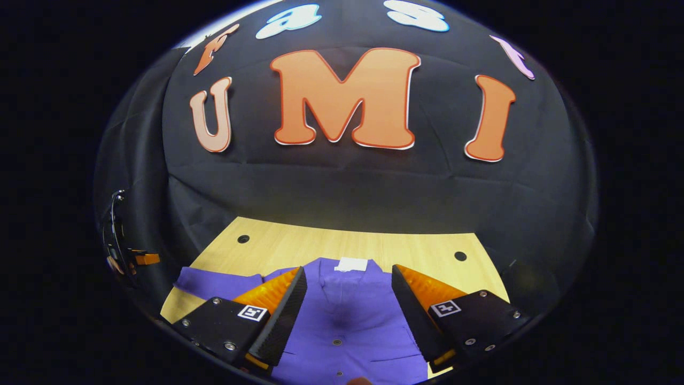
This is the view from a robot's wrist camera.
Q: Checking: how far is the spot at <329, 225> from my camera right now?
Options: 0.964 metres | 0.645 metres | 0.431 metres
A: 0.645 metres
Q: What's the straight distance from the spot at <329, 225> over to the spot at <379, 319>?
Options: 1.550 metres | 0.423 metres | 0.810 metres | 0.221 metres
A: 0.423 metres
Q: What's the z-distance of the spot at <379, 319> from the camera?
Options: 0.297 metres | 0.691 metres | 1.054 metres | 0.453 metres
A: 0.297 metres
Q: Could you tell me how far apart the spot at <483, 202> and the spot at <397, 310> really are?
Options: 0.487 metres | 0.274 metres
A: 0.487 metres
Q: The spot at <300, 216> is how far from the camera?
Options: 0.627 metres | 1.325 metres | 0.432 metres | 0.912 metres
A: 0.627 metres
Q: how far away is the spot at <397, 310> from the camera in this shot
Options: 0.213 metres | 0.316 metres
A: 0.316 metres
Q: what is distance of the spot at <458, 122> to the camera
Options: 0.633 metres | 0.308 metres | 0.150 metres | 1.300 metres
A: 0.308 metres
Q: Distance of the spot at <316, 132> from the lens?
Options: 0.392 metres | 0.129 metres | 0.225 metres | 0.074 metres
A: 0.392 metres
